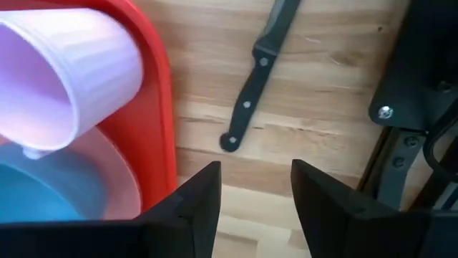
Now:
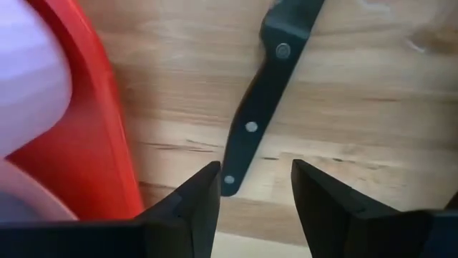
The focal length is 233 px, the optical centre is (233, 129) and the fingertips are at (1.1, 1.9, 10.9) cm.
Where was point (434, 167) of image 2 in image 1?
[359, 134]
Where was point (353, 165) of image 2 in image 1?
[310, 133]
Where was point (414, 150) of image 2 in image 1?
[346, 123]
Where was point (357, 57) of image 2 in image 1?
[305, 66]
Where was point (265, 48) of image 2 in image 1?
[254, 60]
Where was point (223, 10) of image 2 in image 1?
[233, 38]
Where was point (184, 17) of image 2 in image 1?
[211, 40]
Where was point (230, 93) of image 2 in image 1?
[234, 85]
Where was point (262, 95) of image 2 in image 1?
[253, 87]
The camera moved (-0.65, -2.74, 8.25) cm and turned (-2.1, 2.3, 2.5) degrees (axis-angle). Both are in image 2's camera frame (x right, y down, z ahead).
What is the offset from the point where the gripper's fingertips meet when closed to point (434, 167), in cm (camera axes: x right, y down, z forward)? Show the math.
In image 1: (359, 134)
Lens distortion: small
With the camera's turn undone = (359, 134) rotated by (2.1, -2.3, -2.5) degrees = (347, 120)
Parallax in x = 347 - 434 = -87 px
Pixels from centre = 347 - 233 = 114 px
Depth = (focal length · move right - pixels from centre · move ahead) / parallax = (233 · (-0.65) - 114 · 8.25) / (-87) = (-151.45 - 940.5) / (-87) = -1091.95 / (-87) = 12.6 cm
Right of the camera = (x - centre x) · depth / focal length = (434 - 233) · 12.6 / 233 = 10.9 cm
Down from the camera = (y - centre y) · depth / focal length = (167 - 129) · 12.6 / 233 = 2.1 cm
Offset = (right, down, depth) - fingertips = (10.9, 2.1, 12.6) - (1.1, 1.9, 10.9) = (9.8, 0.2, 1.7) cm
Is that point where the fingertips would close? no
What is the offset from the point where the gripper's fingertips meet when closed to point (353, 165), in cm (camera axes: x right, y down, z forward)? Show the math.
In image 1: (310, 133)
Lens distortion: small
With the camera's turn undone = (310, 133) rotated by (2.1, -2.3, -2.5) degrees = (300, 121)
Parallax in x = 300 - 353 = -53 px
Pixels from centre = 300 - 233 = 67 px
Depth = (focal length · move right - pixels from centre · move ahead) / parallax = (233 · (-0.65) - 67 · 8.25) / (-53) = (-151.45 - 552.75) / (-53) = -704.2 / (-53) = 13.3 cm
Right of the camera ≈ 7.0 cm
Down from the camera ≈ 2.1 cm
Offset = (right, down, depth) - fingertips = (7.0, 2.1, 13.3) - (1.1, 1.9, 10.9) = (5.9, 0.2, 2.4) cm
Is that point where the fingertips would close? no
